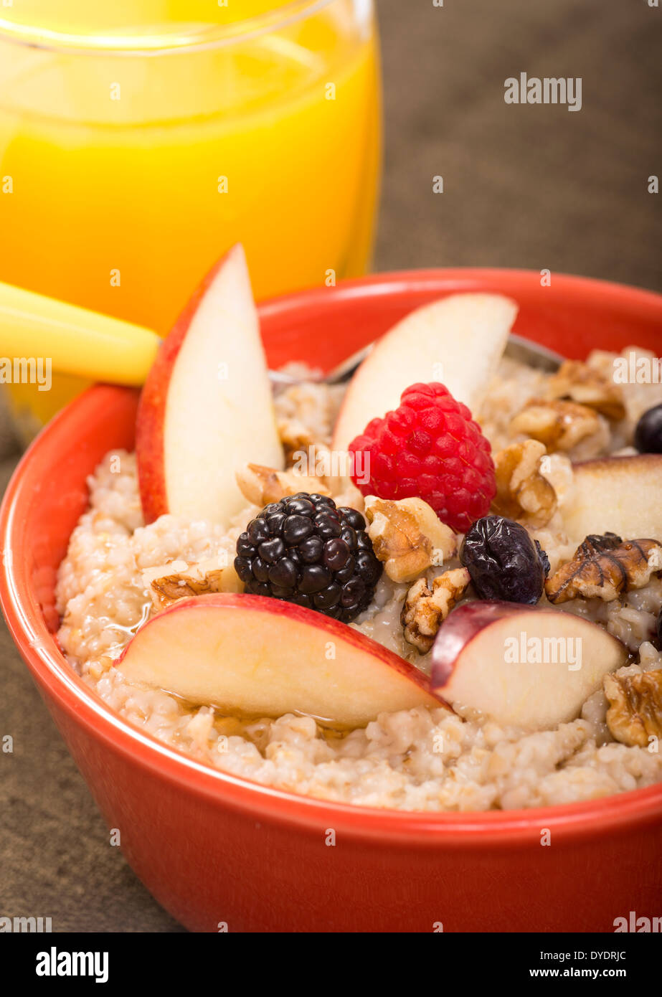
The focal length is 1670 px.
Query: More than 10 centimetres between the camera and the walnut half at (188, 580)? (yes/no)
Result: Yes.
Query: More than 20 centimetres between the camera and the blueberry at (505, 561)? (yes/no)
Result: Yes.
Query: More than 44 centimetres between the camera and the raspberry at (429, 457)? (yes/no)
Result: No.
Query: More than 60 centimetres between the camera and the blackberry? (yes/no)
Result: No.
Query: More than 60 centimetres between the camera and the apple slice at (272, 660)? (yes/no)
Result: No.
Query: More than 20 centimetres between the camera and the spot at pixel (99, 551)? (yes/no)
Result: Yes.
